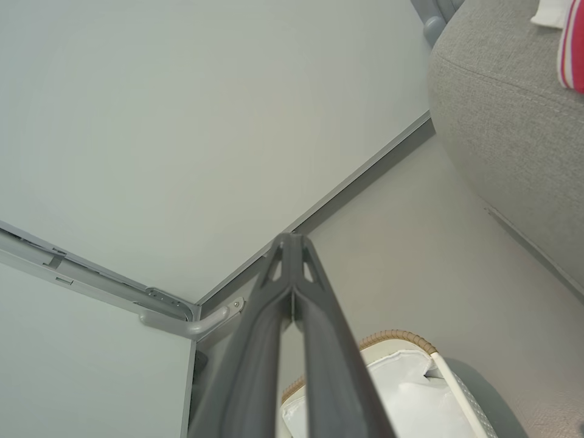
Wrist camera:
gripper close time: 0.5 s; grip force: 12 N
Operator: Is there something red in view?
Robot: Yes, there is a red item with white at the right edge.
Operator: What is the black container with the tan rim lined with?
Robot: It isn't black; its lining is white.
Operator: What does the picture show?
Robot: A grey gripper points toward a floor beside pale panels, with a white-lined container with a tan rim below and a grey fabric-covered object with something red and white on it at the right.
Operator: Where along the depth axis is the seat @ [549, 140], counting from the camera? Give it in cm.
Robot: 19.8
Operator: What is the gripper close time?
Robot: The gripper close time is 0.5 s.
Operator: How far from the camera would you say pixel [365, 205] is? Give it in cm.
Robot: 70.7
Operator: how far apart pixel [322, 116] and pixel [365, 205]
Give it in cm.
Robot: 23.4
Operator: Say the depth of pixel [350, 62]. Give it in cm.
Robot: 54.4
